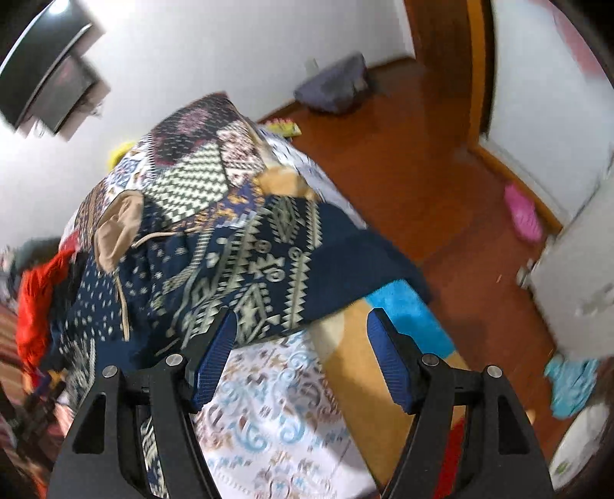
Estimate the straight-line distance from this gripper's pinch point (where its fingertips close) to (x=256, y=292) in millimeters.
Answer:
55

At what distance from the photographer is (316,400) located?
13.2 cm

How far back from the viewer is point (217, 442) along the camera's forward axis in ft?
0.372

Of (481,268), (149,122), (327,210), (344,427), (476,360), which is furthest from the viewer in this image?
(149,122)

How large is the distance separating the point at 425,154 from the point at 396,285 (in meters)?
0.952

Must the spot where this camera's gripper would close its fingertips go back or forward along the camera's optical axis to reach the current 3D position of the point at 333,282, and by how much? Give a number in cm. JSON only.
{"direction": "forward", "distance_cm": 5.2}

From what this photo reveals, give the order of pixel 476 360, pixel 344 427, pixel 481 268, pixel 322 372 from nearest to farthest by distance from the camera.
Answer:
1. pixel 344 427
2. pixel 322 372
3. pixel 476 360
4. pixel 481 268

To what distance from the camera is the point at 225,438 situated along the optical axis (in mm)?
117

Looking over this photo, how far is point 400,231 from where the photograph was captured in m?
0.775

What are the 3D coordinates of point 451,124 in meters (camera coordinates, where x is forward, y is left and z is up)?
(0.885, -0.768, 0.650)

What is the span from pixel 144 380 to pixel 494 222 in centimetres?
96.1

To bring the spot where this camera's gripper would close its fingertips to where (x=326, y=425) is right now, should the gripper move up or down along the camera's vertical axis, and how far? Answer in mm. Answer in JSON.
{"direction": "down", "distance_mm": 72}

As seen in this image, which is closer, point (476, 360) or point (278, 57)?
point (476, 360)

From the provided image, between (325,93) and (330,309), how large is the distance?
122.1 centimetres

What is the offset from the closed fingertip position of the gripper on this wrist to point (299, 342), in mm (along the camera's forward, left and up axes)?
(40, 1, -30)

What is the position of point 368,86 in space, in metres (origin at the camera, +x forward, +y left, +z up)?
(1.147, -0.421, 1.025)

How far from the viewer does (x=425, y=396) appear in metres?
0.056

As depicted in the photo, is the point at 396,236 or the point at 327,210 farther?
the point at 396,236

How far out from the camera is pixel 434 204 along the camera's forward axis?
2.510 ft

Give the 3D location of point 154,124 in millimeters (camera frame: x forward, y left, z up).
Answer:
(1018, 834, 738)

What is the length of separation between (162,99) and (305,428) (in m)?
1.467

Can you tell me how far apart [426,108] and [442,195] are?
2.099 feet

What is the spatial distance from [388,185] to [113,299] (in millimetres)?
941

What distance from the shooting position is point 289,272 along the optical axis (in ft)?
0.597

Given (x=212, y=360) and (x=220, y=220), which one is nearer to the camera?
(x=212, y=360)

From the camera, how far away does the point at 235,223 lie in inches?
9.64

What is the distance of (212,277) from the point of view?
0.620ft
